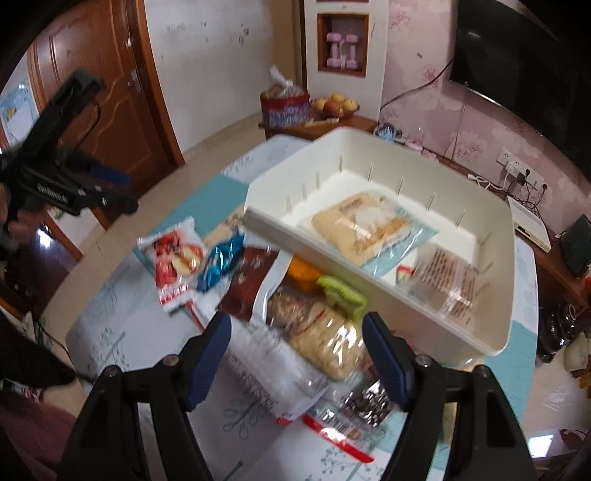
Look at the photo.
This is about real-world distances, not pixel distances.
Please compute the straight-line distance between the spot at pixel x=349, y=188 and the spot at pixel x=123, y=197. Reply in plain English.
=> The spot at pixel x=123, y=197 lies at a distance from the spot at pixel x=349, y=188 of about 325 millimeters.
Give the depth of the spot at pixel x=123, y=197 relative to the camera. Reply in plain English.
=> From the lens, the spot at pixel x=123, y=197 is about 155 millimeters away.
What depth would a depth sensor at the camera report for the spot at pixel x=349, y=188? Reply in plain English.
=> The spot at pixel x=349, y=188 sits 361 millimeters from the camera.
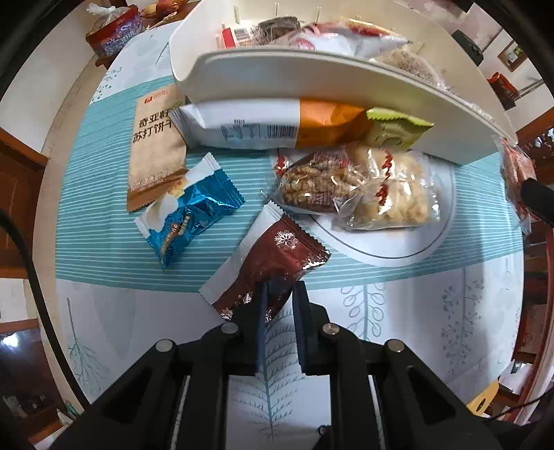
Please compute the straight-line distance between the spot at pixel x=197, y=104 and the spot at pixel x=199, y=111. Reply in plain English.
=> The spot at pixel x=199, y=111 lies at a distance from the spot at pixel x=197, y=104 of about 6 millimeters.
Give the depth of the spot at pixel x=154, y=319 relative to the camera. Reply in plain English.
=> From the lens, the spot at pixel x=154, y=319 is about 136 millimeters away.
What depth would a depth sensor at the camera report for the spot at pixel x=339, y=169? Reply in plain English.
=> The spot at pixel x=339, y=169 sits 123 millimeters from the camera.
